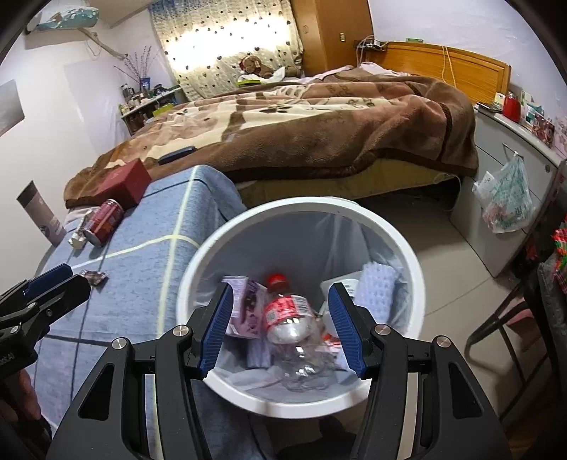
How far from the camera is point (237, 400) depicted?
125 mm

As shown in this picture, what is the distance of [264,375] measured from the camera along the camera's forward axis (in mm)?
201

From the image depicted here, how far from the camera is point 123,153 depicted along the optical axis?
0.762 m

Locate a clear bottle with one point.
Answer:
(291,318)

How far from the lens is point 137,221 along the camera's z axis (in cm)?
32.5

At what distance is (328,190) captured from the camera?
0.623 m

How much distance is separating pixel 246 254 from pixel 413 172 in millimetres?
643

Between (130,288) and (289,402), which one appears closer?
(289,402)

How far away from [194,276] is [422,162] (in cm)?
74.1

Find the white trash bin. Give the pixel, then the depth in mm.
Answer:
(400,244), 193 mm

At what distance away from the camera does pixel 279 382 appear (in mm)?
194

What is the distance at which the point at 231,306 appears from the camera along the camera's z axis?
0.111m

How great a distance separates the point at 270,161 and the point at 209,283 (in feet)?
1.358

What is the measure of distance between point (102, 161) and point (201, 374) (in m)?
1.126

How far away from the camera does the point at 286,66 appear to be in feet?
6.145

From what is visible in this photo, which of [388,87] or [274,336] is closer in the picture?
[274,336]

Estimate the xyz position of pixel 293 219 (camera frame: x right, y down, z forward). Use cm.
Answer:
(2.0, -1.9, 27.6)

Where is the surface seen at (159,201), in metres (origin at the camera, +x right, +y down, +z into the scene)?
(-0.215, -0.060, 0.353)

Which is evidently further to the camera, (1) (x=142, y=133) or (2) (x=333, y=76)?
(2) (x=333, y=76)
